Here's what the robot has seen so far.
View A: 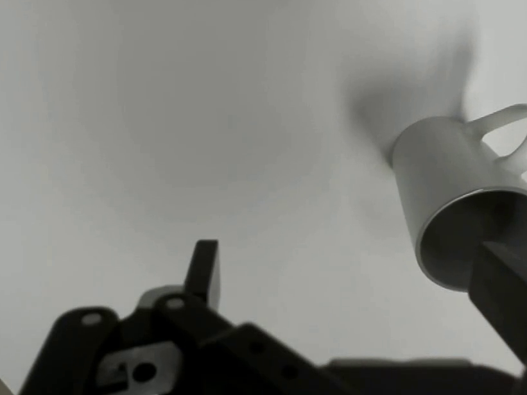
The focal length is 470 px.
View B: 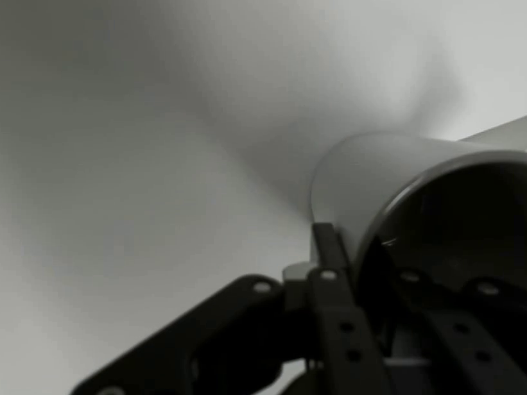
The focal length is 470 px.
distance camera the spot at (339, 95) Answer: 24.9 centimeters
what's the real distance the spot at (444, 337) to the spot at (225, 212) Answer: 18.2 centimeters
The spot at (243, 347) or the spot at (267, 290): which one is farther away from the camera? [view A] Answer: the spot at (267, 290)
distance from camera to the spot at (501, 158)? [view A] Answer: 29.5 centimeters
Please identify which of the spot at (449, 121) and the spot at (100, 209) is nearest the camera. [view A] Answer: the spot at (449, 121)
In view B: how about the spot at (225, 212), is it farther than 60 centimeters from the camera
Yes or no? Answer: no
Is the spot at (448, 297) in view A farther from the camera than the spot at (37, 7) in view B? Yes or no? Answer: yes
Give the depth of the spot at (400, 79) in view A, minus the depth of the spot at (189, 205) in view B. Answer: 10.6 centimeters
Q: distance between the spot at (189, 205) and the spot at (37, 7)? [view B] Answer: 12.8 centimeters
